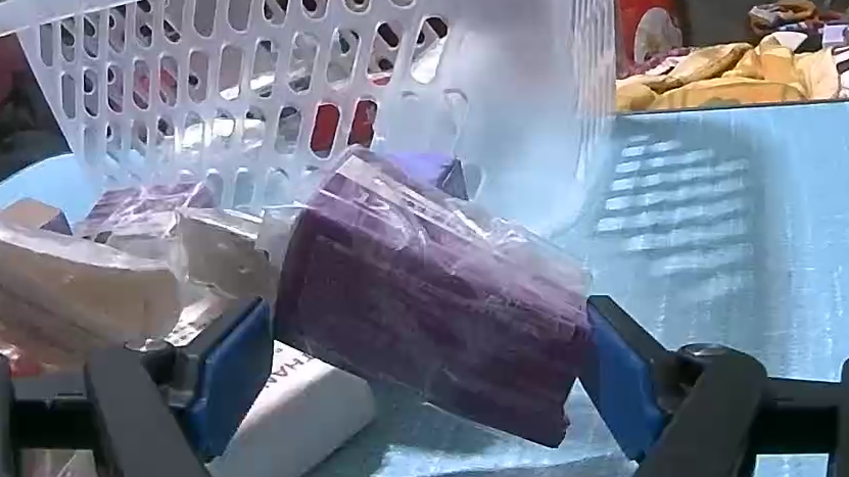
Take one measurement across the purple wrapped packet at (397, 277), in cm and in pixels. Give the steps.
Physical span ≈ 5.3 cm
Endpoints: (292, 234), (584, 354)
Span in the image = √((584 − 292)² + (354 − 234)²) = 316 px
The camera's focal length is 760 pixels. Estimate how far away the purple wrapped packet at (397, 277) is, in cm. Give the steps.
Depth = focal length × physical span ÷ span in the image = 760 × 5.3 ÷ 316 = 12.7 cm
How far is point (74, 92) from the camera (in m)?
0.319
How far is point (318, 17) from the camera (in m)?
0.251
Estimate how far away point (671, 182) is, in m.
0.295
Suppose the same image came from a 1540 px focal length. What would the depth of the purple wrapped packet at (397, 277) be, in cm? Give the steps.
Depth = focal length × physical span ÷ span in the image = 1540 × 5.3 ÷ 316 = 25.8 cm
